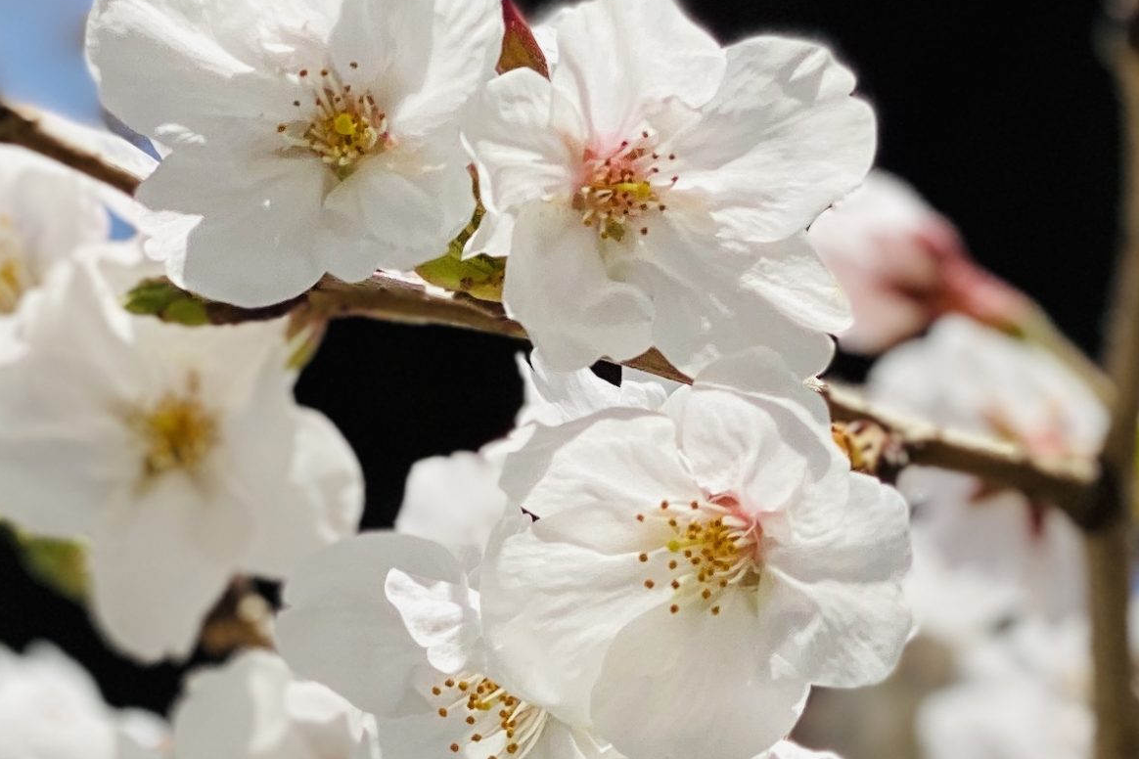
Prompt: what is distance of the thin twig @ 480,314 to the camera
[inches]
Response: Relative to the camera, the thin twig @ 480,314 sits at a depth of 9.8 inches.

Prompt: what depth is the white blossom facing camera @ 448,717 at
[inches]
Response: The estimated depth of the white blossom facing camera @ 448,717 from the camera is 9.8 inches.

